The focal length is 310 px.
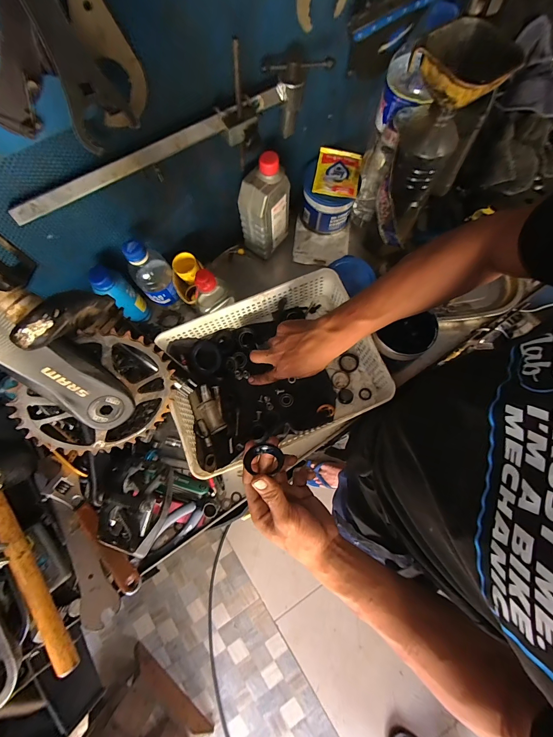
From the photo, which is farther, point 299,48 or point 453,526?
point 299,48

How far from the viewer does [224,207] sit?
53.7 centimetres

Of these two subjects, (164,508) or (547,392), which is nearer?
(547,392)

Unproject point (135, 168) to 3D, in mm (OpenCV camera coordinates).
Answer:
(-173, -245, 381)

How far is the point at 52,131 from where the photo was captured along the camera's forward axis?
12.53 inches

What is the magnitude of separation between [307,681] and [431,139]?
63.49 inches

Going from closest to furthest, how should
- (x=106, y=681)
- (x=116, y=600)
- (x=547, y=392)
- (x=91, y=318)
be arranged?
(x=547, y=392) → (x=91, y=318) → (x=116, y=600) → (x=106, y=681)

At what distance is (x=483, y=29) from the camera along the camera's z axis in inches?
13.66

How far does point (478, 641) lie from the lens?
315 mm

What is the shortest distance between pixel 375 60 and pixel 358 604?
72.0 cm

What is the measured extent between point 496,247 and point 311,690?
1.53 m

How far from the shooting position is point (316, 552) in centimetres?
34.9

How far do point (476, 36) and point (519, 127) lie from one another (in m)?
0.30

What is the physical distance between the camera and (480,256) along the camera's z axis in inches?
13.69

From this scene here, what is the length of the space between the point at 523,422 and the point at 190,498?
454 mm

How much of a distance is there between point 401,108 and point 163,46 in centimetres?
30.9

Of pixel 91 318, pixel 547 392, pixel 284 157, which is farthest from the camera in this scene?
pixel 284 157

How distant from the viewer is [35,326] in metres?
0.15

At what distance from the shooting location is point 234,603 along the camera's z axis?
1.21m

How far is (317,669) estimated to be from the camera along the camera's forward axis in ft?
3.75

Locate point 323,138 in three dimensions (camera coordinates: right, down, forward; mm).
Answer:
(84, -414, 559)

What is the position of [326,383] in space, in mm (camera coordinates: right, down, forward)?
(90, 27, 554)

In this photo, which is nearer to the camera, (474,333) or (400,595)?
(400,595)
